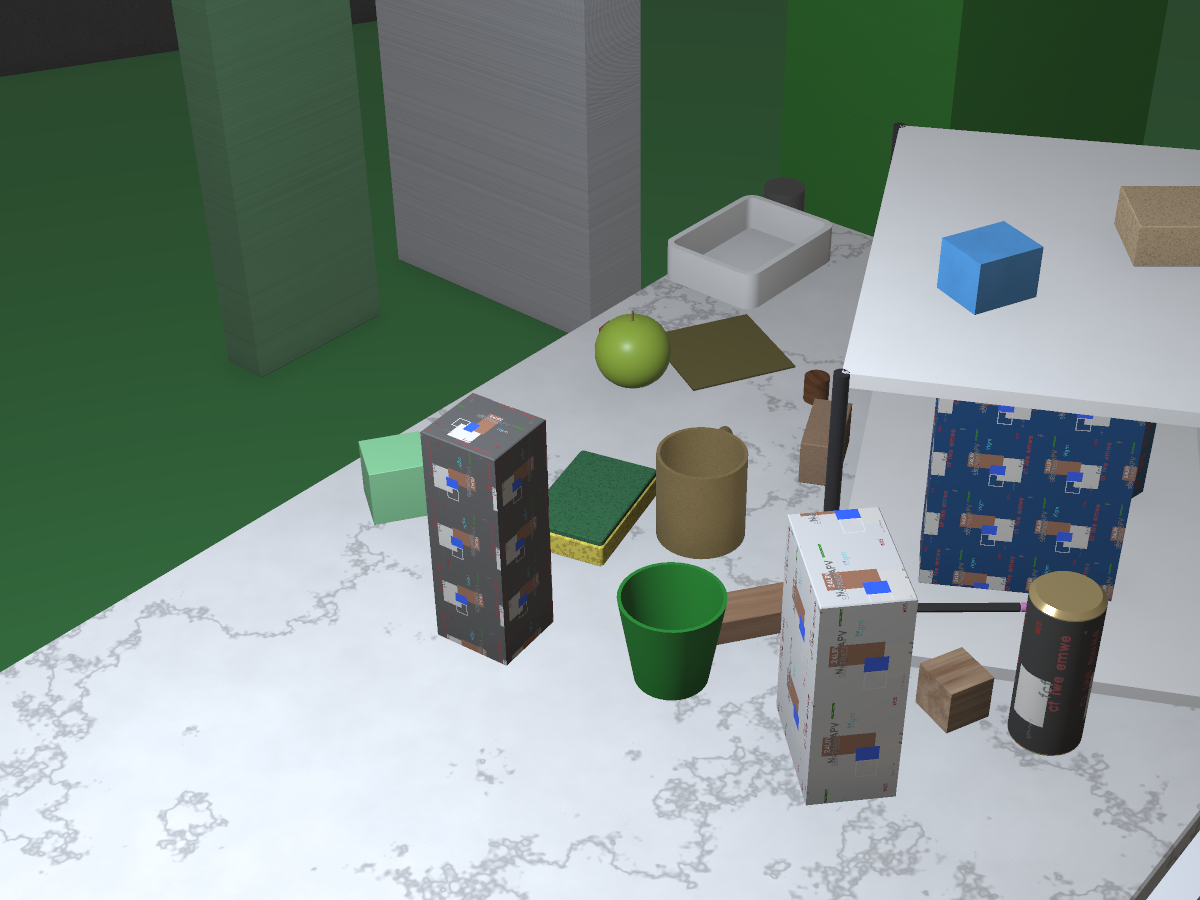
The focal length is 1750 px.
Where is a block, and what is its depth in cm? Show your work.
Location: (989, 267)
Edges: (937, 282), (1042, 253)
Size in the image = √((1042 − 937)² + (282 − 253)²) = 109 px
True size ≈ 7.8 cm
Depth = focal length × true size / size in the image = 1750 × 7.8 / 109 = 125.2 cm
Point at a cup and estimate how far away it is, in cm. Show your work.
Location: (671, 607)
Edges: (648, 694), (680, 563)
Size in the image = √((680 − 648)² + (694 − 563)²) = 135 px
True size ≈ 10.1 cm
Depth = focal length × true size / size in the image = 1750 × 10.1 / 135 = 130.9 cm
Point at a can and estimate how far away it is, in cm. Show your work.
Location: (1056, 662)
Edges: (1018, 656), (1094, 670)
Size in the image = √((1094 − 1018)² + (670 − 656)²) = 77 px
True size ≈ 5.2 cm
Depth = focal length × true size / size in the image = 1750 × 5.2 / 77 = 118.2 cm
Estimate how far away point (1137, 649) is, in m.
1.33
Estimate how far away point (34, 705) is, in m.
1.32
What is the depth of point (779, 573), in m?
1.43
